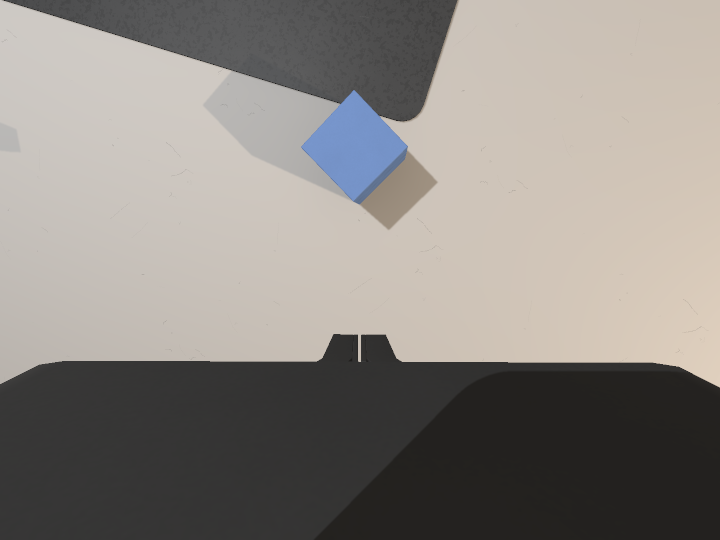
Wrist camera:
gripper has to go left to reach the surface at (61, 104)? True or false?
Answer:
True.
Would a 4 cm advance of the TCP along its approach vector fall short of the block? True or false?
Answer:
True.
Would a move to the left bring the gripper in line with the surface at (89, 187)? True or false?
Answer:
True.
